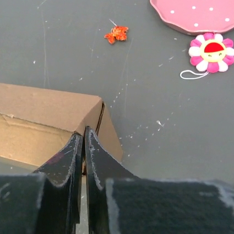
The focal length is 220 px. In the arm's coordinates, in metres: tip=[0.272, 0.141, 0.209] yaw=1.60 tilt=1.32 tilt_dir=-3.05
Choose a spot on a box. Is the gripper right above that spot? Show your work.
Box: pixel (8, 113)
Spot straight below the gripper: (116, 172)
Offset right in the image ~ -0.068 m
Offset up in the image ~ 0.024 m
Image right, in the arm's axes = (cos(yaw), sin(yaw)) = (cos(1.60), sin(1.60)) = (-0.029, 1.000)
Image up, in the arm's axes = (-sin(yaw), cos(yaw)) = (-1.000, -0.029)
Move = offset right * image right + offset up * image up = -0.068 * (-0.029, 1.000) + 0.024 * (-1.000, -0.029) = (-0.022, -0.069) m
Goal = tip + move = (0.272, 0.141) + (-0.022, -0.069) = (0.250, 0.072) m
Length of the move = sqrt((-0.022)**2 + (-0.069)**2) = 0.072 m
Lined up (within 0.02 m)? 0.072 >= 0.02, so no
